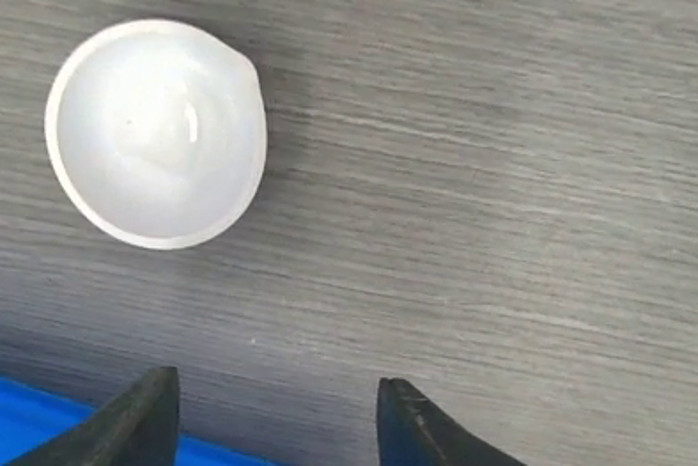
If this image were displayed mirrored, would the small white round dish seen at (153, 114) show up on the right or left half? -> Right
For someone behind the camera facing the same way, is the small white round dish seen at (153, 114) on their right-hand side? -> No
